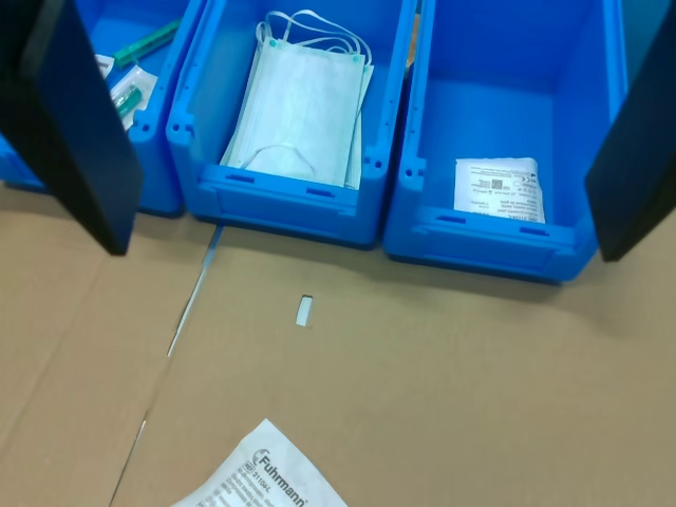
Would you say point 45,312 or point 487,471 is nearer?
point 487,471

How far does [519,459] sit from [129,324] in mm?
278

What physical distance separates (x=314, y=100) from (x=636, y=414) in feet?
1.162

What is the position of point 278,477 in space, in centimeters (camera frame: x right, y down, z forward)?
(-3.5, 12.7, 36.7)

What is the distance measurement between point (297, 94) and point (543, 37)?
8.65 inches

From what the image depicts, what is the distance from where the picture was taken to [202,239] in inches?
20.27

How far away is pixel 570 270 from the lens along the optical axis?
484mm

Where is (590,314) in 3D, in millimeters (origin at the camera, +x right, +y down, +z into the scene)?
(190, 47, 500)

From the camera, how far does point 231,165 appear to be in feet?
1.731

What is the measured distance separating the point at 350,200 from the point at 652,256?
26.3 cm

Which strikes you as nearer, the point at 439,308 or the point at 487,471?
the point at 487,471

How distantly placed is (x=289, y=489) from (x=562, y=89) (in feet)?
1.373

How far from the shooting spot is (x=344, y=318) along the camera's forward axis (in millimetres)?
479

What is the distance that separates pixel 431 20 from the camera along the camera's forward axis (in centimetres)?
49.0

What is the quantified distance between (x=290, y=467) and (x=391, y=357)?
121mm

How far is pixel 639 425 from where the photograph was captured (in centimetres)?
44.4

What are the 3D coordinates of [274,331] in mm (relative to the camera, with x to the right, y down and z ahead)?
(-48, 57, 467)

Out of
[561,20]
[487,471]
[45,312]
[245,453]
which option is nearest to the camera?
[245,453]

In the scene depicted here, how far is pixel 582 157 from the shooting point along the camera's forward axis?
492mm

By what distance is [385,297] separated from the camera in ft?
1.621

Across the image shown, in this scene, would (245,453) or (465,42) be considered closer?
(245,453)

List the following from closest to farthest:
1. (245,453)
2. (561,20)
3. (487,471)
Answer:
(245,453) < (487,471) < (561,20)

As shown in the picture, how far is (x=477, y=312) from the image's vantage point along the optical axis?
0.493 metres
